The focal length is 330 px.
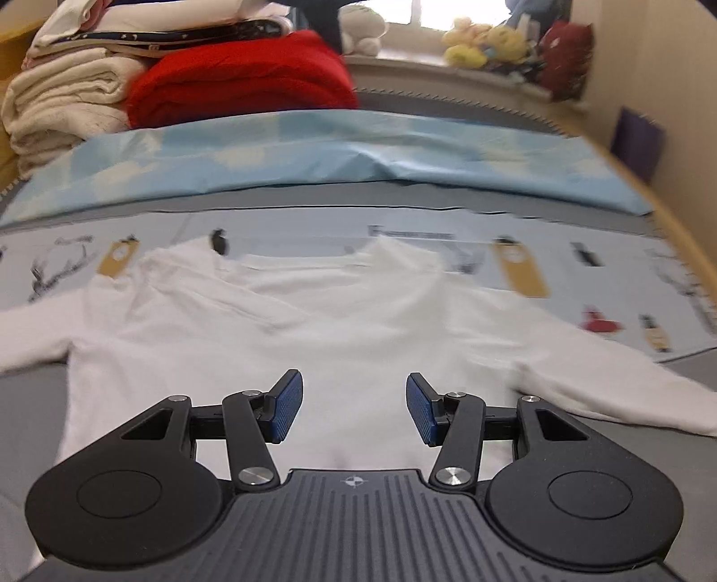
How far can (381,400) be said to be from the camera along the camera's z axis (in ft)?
1.003

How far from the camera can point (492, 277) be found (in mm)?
433

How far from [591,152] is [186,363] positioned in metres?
1.096

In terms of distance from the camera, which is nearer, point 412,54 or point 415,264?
point 415,264

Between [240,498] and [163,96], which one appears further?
[163,96]

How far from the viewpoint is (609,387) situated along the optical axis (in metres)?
0.310

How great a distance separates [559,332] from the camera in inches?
14.57

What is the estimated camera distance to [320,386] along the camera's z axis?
12.36 inches

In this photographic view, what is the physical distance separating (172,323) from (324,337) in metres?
0.186

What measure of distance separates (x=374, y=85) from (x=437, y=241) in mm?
905

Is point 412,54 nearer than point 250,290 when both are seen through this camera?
No

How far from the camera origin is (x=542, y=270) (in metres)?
0.449

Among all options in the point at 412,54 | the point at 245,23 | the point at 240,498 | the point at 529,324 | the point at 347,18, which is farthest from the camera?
the point at 412,54

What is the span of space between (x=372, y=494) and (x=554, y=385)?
33.9cm

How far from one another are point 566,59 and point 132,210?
4.919 ft

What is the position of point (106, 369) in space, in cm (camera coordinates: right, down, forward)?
(-28.8, 8.0, 30.6)

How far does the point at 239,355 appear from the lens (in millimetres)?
337

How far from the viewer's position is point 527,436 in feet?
0.221

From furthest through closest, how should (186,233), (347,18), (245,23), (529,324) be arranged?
(347,18) → (245,23) → (186,233) → (529,324)

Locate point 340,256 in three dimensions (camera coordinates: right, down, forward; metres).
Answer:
(-0.020, -0.058, 0.448)

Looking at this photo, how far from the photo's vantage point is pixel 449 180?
59.3 cm

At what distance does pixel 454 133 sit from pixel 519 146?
183 mm

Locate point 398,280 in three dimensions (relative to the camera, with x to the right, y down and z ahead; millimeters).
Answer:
(53, -25, 413)
